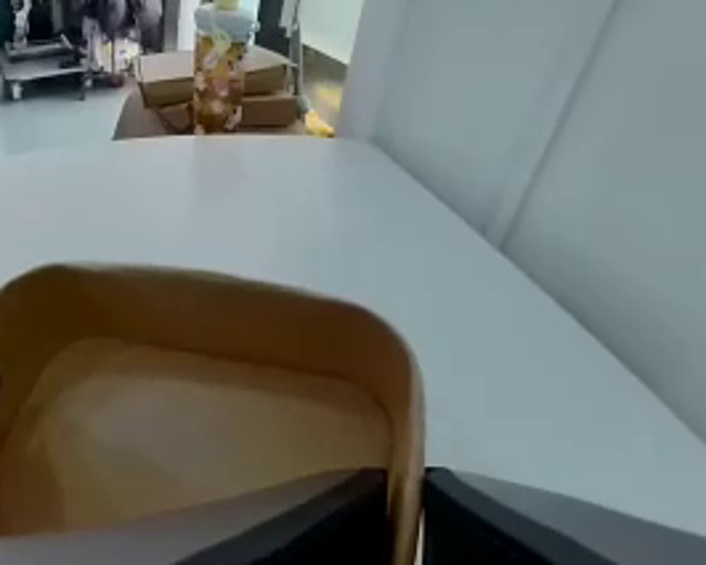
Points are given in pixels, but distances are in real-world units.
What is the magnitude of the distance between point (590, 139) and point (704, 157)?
0.12 metres

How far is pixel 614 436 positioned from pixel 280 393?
0.28 m

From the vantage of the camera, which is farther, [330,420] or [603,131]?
[603,131]

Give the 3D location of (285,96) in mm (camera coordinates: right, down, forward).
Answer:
(-130, -340, 702)

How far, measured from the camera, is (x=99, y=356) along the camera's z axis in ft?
0.51

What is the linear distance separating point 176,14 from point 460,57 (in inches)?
105.62

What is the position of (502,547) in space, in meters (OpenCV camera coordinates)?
(0.029, 0.055, 0.069)

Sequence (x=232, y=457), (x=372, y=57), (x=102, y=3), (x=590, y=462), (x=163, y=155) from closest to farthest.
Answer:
(x=232, y=457), (x=590, y=462), (x=163, y=155), (x=372, y=57), (x=102, y=3)

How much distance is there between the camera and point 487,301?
378mm

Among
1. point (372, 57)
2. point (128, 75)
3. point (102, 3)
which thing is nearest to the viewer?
point (372, 57)

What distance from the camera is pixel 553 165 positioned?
0.41 meters

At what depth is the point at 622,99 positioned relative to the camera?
13.05 inches

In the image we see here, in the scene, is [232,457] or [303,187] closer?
[232,457]

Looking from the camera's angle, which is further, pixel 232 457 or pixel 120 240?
pixel 120 240

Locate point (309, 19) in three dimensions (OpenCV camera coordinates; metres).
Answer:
(-0.174, -0.919, 1.268)

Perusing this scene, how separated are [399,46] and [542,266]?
1.263 feet

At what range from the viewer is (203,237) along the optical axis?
37.1 centimetres

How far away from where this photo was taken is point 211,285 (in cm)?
14.1

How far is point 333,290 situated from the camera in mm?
349

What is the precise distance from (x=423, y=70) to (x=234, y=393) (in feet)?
1.75

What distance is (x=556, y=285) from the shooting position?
0.44 m

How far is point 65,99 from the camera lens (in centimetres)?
237.5

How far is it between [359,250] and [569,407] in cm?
24.3
